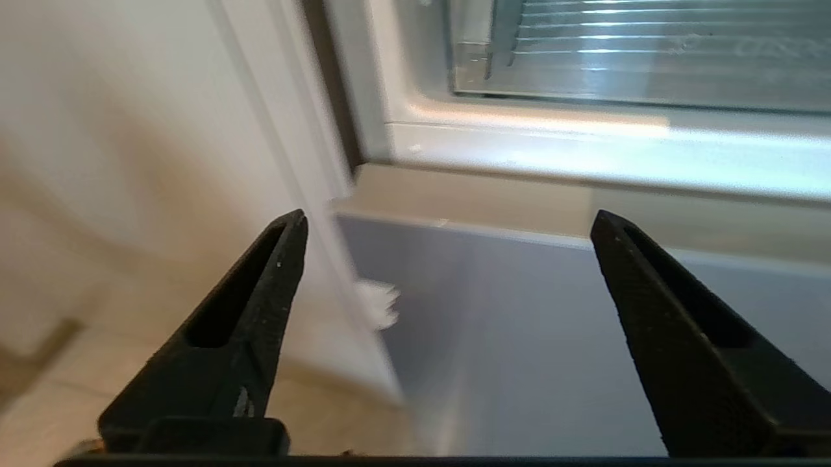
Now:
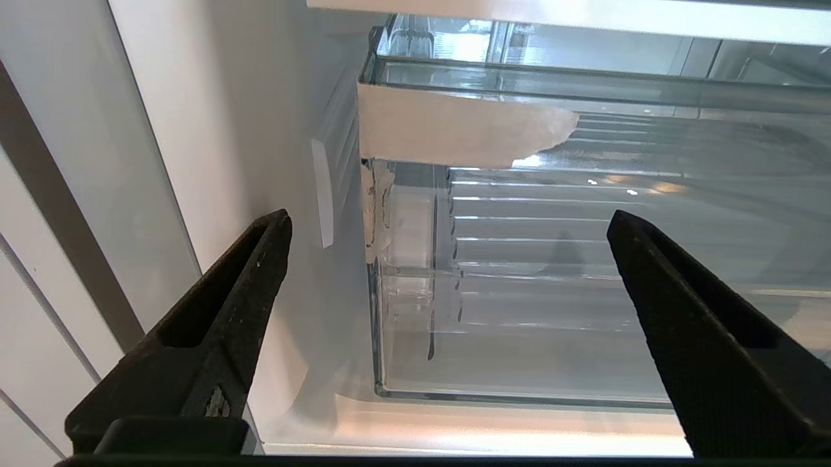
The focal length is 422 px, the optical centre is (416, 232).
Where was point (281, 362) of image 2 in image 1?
[399, 64]
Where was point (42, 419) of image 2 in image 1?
[277, 128]
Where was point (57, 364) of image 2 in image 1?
[287, 83]
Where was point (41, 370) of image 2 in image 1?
[280, 87]
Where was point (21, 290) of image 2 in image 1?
[276, 28]
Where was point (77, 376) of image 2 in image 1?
[296, 92]
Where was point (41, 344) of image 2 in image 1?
[282, 67]
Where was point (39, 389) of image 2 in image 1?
[278, 103]
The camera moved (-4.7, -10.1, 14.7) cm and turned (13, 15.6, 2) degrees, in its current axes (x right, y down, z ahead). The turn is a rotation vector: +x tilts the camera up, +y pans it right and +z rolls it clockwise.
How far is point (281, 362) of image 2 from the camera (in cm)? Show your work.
In image 1: (399, 64)
Lens distortion: small
With the camera's turn undone = (399, 64) rotated by (-13, -15.6, -2) degrees = (280, 165)
Shift in y = 165 - 362 = -197 px
Pixels from centre = 165 - 232 = -67 px
Depth = (focal length × move down - pixels from centre × move ahead) / shift = (422 × (-10.1) - (-67) × 14.7) / (-197) = (-4262.2 - (-984.9)) / (-197) = -3277.3 / (-197) = 16.6 cm
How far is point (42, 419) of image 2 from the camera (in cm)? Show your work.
In image 1: (277, 128)
Lens distortion: small
With the camera's turn undone = (277, 128) rotated by (-13, -15.6, -2) degrees = (137, 226)
Shift in y = 226 - 419 = -193 px
Pixels from centre = 226 - 232 = -6 px
Depth = (focal length × move down - pixels from centre × move ahead) / shift = (422 × (-10.1) - (-6) × 14.7) / (-193) = (-4262.2 - (-88.2)) / (-193) = -4174 / (-193) = 21.6 cm
